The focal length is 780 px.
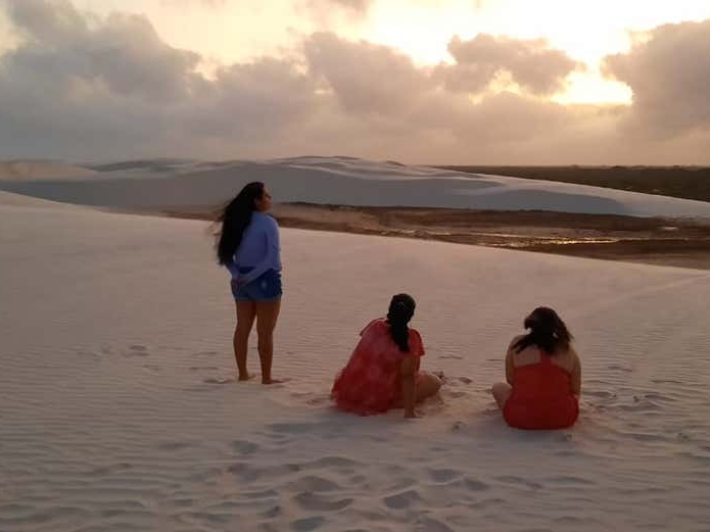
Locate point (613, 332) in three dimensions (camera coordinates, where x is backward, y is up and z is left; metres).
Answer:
(-8.62, -0.73, -2.86)

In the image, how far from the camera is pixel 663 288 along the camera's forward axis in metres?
11.5

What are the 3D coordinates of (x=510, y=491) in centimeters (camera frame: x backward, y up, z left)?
(-405, -117, -81)

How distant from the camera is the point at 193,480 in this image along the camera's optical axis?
13.8 ft

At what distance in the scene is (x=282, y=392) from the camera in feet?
20.0

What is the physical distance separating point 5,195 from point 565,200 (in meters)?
22.6

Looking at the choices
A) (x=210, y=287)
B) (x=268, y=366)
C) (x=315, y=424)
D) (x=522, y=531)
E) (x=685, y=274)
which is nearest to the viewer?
(x=522, y=531)

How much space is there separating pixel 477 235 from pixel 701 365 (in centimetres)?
1638

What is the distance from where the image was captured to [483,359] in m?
7.44

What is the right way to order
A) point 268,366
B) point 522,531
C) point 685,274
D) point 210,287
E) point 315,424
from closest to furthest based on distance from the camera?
point 522,531
point 315,424
point 268,366
point 210,287
point 685,274

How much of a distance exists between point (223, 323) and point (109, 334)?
1303mm

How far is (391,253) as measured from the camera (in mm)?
14167

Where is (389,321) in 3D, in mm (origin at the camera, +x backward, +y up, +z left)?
(-5295, -374, -235)

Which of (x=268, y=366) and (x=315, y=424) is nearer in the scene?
(x=315, y=424)

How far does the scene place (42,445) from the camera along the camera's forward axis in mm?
4772

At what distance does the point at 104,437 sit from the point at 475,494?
238 centimetres

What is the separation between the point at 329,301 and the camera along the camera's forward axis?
10237 mm

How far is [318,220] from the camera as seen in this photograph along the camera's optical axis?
90.7ft

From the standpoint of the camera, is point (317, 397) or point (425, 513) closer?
point (425, 513)

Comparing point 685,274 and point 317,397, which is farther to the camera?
point 685,274

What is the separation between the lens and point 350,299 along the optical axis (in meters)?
10.4

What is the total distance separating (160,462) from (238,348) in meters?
1.86

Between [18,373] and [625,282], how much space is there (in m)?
8.92
